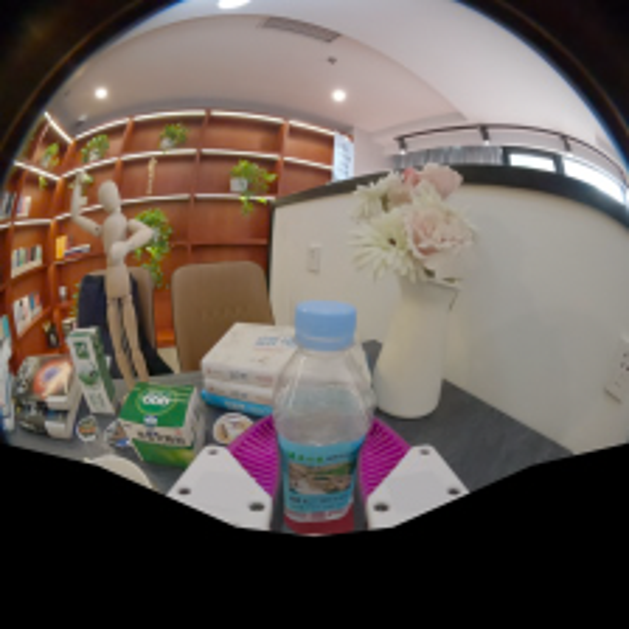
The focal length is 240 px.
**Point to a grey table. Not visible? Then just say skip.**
(478, 428)

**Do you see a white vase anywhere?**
yep

